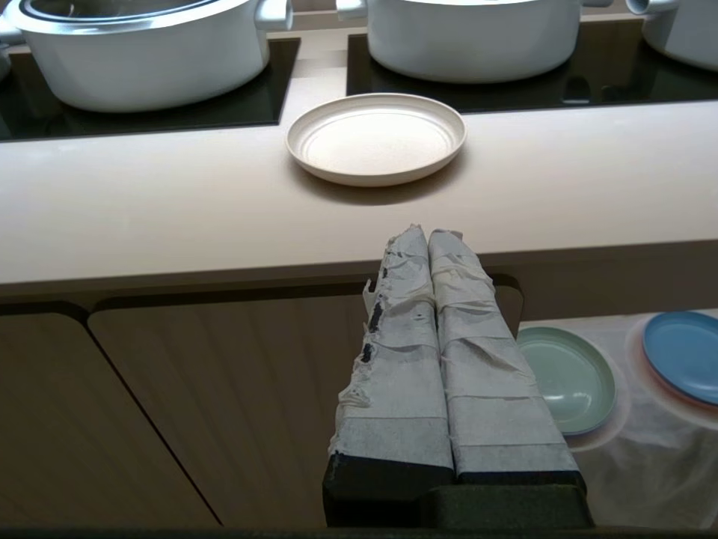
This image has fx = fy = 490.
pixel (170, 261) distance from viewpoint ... 437 mm.
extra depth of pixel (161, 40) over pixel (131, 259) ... 159 mm.
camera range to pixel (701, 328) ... 820 mm.
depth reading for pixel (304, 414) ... 554 mm.
